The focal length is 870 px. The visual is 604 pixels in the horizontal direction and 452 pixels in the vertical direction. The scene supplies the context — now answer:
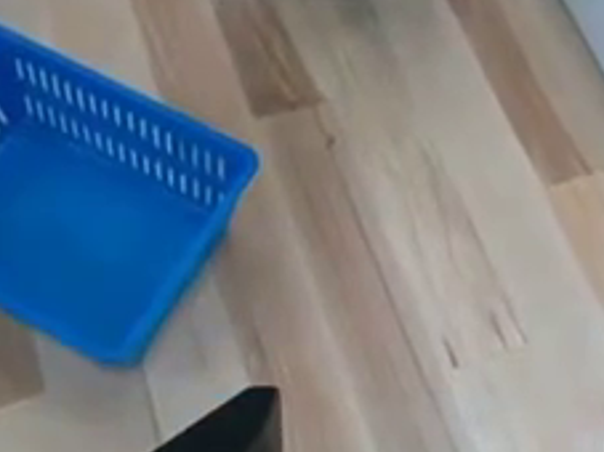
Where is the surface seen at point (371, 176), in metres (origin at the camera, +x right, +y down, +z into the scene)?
(0.037, -0.025, 0.454)

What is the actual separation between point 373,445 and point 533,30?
26.5 centimetres

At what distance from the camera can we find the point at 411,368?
1.320ft

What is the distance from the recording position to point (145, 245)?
0.43 meters

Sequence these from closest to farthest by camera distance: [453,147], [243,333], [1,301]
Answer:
[1,301]
[243,333]
[453,147]

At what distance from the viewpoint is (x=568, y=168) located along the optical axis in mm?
457

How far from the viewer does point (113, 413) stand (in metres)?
0.39

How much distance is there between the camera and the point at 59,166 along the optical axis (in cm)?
45.5

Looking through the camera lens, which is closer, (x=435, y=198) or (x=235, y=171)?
(x=235, y=171)

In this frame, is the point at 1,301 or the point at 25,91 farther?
the point at 25,91

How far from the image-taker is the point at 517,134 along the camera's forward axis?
1.535 ft

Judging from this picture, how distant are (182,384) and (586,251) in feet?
0.69

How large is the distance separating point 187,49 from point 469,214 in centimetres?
18.3

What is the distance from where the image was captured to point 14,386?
1.310 feet

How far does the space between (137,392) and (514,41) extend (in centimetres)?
28.8

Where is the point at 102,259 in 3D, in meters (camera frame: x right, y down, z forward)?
(-0.095, 0.017, 0.428)

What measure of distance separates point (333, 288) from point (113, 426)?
0.395ft

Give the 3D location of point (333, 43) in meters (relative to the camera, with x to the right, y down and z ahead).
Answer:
(0.019, -0.103, 0.497)

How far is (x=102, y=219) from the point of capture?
0.44 meters

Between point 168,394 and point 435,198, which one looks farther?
point 435,198

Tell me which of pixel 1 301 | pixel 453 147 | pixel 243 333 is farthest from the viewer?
pixel 453 147

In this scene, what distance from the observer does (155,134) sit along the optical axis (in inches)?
16.33

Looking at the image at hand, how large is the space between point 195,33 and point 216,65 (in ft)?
0.08
